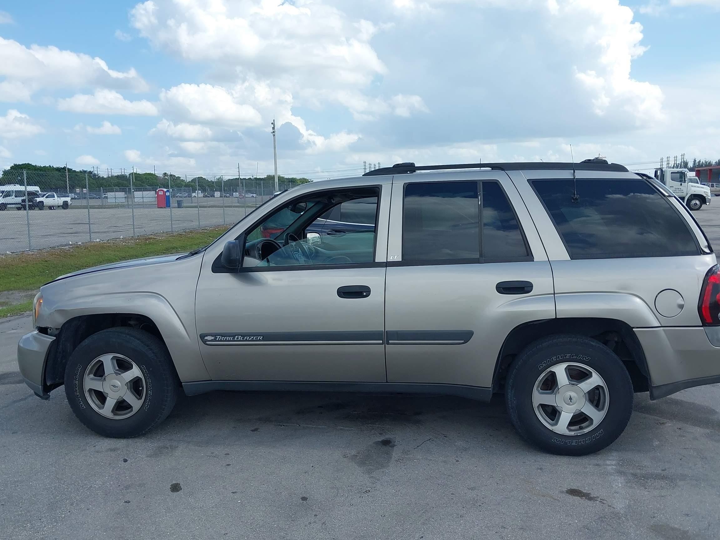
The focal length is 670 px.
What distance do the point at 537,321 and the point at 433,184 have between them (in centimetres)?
113

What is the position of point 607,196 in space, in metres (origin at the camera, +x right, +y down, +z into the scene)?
(1.62, -0.48, 4.37)

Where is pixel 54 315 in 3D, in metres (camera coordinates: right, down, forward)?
(-2.13, 0.32, 4.73)

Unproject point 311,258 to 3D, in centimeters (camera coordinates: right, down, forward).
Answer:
(-34, -8, 464)

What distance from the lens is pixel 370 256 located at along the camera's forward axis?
4.43 meters

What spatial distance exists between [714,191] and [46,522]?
76.7 metres

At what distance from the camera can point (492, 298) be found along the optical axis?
420 cm

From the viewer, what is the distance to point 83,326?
16.2 feet

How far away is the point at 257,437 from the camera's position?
4.72 meters

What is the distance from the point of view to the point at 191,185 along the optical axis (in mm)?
35563

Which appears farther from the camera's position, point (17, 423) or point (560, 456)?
point (17, 423)

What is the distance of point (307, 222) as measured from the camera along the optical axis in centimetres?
513

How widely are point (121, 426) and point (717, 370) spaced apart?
13.0 feet

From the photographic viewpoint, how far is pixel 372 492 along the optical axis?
383 centimetres

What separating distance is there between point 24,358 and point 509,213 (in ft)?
11.7

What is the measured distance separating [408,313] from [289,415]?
146 centimetres

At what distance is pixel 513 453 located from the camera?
171 inches

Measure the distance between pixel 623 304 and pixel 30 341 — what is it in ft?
13.3

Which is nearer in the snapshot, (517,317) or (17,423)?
(517,317)

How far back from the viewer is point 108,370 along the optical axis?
466 centimetres
